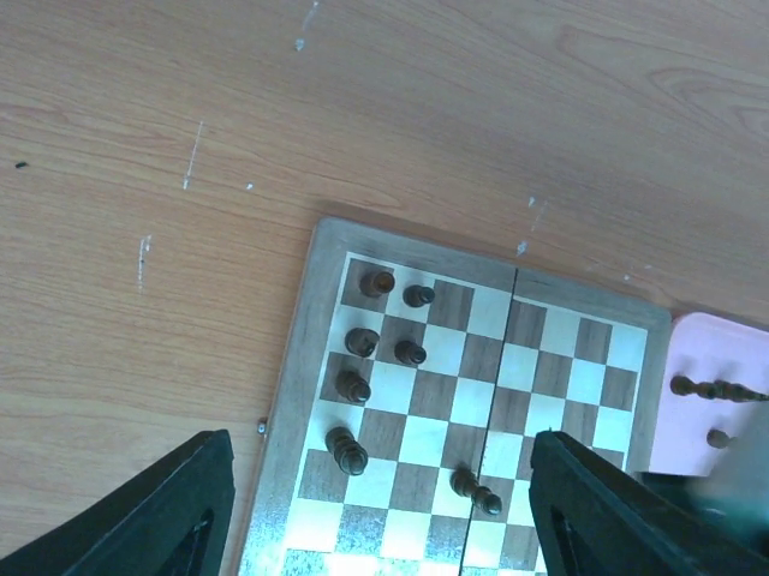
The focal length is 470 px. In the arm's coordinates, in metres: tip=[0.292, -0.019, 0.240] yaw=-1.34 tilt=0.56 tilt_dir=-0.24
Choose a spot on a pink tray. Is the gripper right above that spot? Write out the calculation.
Pink tray: at (711, 347)
Going straight down, the gripper lands at: (292, 365)
Error right in the image ≈ 0.360 m
Error up in the image ≈ 0.004 m
Image right, in the arm's axes = (cos(yaw), sin(yaw)) = (cos(-1.34), sin(-1.34)) = (0.229, -0.973)
Image up, in the arm's axes = (-sin(yaw), cos(yaw)) = (0.973, 0.229)
Move = error right · image right + error up · image up = 0.360 · (0.229, -0.973) + 0.004 · (0.973, 0.229) = (0.086, -0.349) m
Target = tip + move = (0.292, -0.019) + (0.086, -0.349) = (0.378, -0.368) m
Length of the move = √(0.086² + (-0.349)²) = 0.359 m
Lined up (within 0.02 m)? 0.359 ≥ 0.02, so no
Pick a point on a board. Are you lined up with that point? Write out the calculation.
Board: at (519, 366)
Going straight down, the gripper lands at: (292, 365)
Error right in the image ≈ 0.157 m
Error up in the image ≈ -0.005 m
Image right, in the arm's axes = (cos(yaw), sin(yaw)) = (cos(-1.34), sin(-1.34)) = (0.229, -0.973)
Image up, in the arm's axes = (-sin(yaw), cos(yaw)) = (0.973, 0.229)
Move = error right · image right + error up · image up = 0.157 · (0.229, -0.973) + (-0.005) · (0.973, 0.229) = (0.031, -0.154) m
Target = tip + move = (0.292, -0.019) + (0.031, -0.154) = (0.323, -0.173) m
Length of the move = √(0.031² + (-0.154)²) = 0.157 m
Lined up (within 0.02 m)? 0.157 ≥ 0.02, so no
